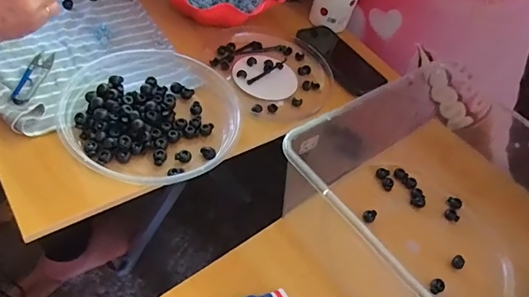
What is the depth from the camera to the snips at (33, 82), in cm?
52.1
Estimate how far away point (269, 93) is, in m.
0.625
